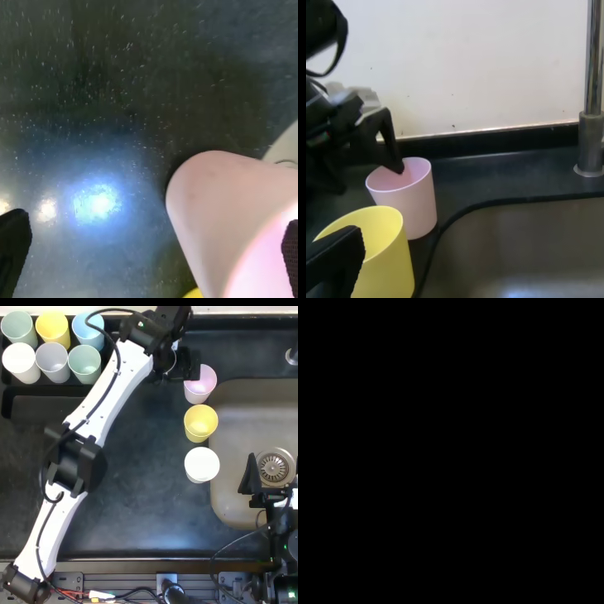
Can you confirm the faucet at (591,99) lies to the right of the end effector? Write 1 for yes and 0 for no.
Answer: 1
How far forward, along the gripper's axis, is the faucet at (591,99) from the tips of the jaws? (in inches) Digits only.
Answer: 11.7
